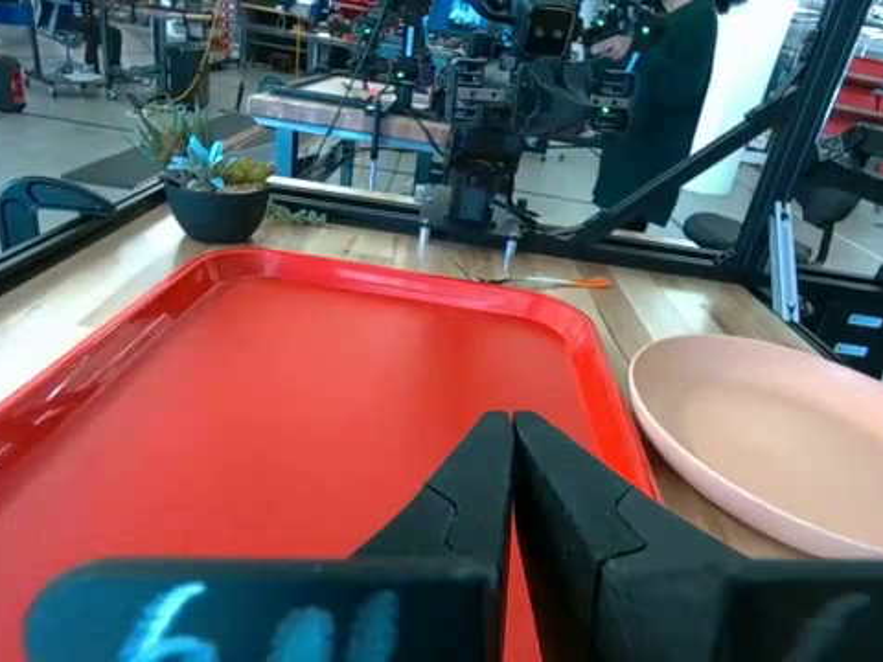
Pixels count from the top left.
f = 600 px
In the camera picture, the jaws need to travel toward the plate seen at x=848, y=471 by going down.
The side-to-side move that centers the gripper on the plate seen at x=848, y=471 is 26.2 centimeters to the right.
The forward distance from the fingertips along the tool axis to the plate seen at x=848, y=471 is 26.3 centimeters.
